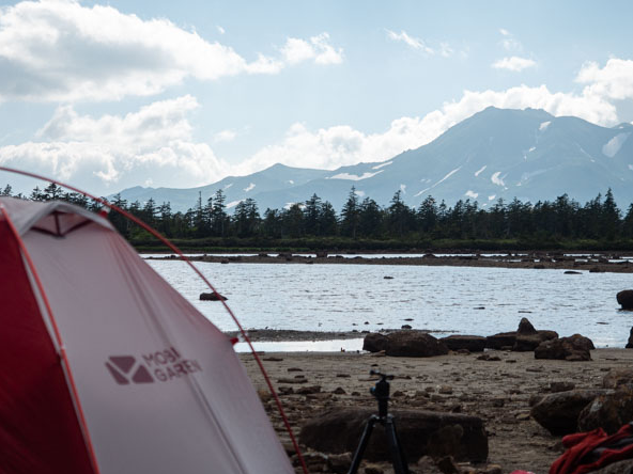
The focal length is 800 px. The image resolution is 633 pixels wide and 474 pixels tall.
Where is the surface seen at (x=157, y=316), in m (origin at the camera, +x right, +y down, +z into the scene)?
(-1.20, 0.60, 6.04)

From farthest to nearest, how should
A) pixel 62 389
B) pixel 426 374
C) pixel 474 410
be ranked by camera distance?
pixel 426 374 → pixel 474 410 → pixel 62 389

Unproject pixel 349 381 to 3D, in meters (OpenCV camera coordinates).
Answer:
(0.63, 2.82, 15.56)

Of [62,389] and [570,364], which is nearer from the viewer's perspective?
[62,389]

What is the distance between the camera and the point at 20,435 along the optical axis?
203 inches

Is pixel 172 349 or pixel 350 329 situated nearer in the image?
pixel 172 349

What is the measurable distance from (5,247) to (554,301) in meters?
42.6

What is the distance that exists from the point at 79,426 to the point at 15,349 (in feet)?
2.31

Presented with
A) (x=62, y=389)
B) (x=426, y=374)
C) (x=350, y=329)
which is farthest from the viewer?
(x=350, y=329)

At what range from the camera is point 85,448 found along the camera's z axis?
5086 mm

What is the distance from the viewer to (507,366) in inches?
745

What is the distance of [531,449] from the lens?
9.69 metres

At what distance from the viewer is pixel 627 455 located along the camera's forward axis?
6947 mm

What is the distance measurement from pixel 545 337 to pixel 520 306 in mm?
17644

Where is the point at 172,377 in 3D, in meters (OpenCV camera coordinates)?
(-1.05, 1.03, 5.82)

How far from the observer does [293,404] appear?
12.4 m

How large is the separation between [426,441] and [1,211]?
535cm

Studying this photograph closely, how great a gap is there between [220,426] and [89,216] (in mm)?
1857

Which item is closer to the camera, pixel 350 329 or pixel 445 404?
pixel 445 404

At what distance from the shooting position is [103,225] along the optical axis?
615cm

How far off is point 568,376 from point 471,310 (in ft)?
72.5

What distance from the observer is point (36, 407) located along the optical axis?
17.0 feet

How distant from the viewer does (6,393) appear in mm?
5224
